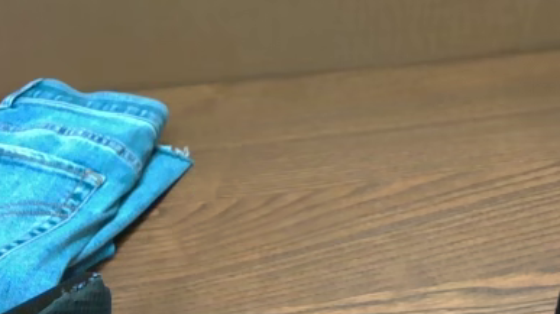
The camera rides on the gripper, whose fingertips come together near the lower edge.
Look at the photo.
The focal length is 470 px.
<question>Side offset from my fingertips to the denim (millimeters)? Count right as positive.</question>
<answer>-232</answer>
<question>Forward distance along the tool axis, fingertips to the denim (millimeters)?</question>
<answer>210</answer>
